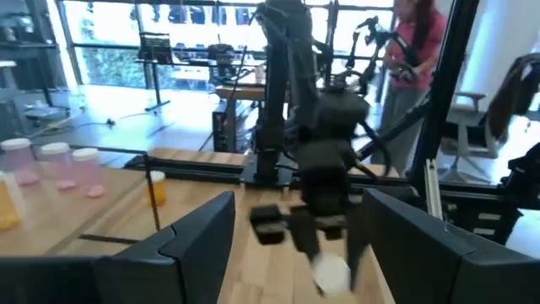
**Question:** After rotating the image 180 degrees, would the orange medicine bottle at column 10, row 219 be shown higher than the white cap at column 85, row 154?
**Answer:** Yes.

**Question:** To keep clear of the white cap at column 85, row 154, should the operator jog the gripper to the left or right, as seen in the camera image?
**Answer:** Right.

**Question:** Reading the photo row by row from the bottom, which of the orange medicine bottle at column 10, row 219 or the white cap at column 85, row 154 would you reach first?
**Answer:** The orange medicine bottle.

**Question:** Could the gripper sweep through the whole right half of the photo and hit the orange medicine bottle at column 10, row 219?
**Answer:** No.

